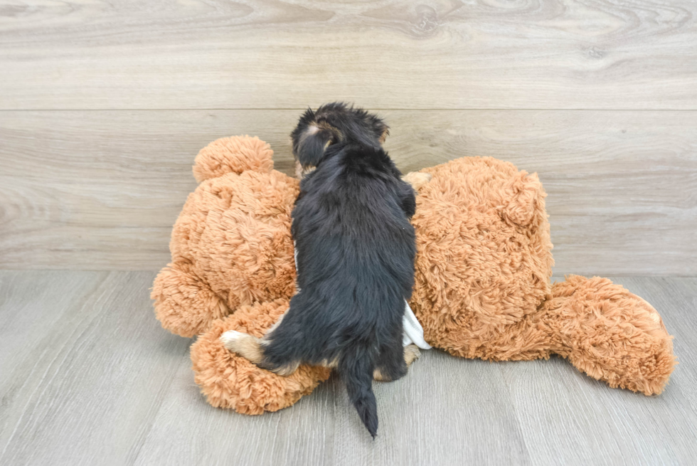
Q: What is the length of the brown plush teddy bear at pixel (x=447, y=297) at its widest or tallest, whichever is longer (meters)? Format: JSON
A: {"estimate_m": 0.551}
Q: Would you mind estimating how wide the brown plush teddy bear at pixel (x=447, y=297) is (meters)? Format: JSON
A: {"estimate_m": 0.245}
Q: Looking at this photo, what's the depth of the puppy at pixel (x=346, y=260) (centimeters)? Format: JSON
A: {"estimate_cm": 66.7}
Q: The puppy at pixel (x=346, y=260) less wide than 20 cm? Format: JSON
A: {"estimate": true}
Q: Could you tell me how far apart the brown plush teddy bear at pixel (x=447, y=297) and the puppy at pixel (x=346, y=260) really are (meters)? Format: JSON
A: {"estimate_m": 0.137}
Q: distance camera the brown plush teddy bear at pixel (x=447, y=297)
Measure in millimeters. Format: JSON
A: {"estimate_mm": 733}
